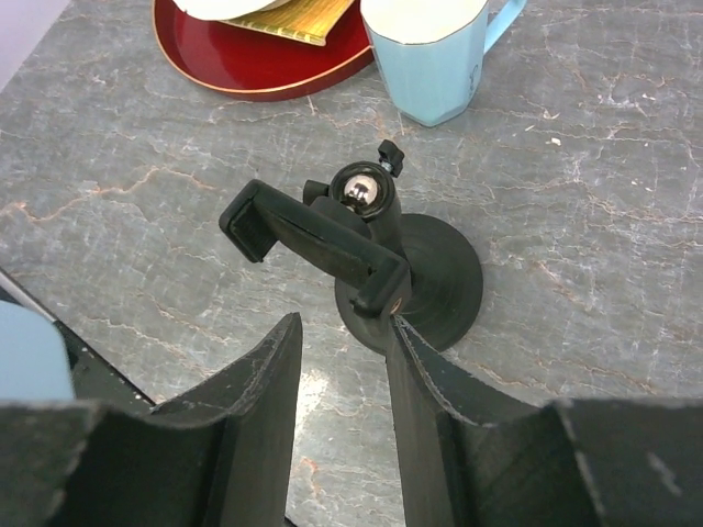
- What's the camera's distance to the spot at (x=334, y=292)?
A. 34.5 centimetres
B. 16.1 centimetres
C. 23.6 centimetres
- A
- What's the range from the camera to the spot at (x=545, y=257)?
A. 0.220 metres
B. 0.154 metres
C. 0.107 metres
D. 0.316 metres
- D
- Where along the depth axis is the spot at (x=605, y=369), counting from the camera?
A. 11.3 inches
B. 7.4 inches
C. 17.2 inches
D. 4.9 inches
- A
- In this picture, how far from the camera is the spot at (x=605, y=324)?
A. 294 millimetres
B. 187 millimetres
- A
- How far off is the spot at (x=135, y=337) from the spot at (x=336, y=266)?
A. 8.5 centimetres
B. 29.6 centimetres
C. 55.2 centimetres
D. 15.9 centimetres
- B
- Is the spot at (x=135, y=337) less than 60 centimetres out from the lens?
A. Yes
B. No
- A
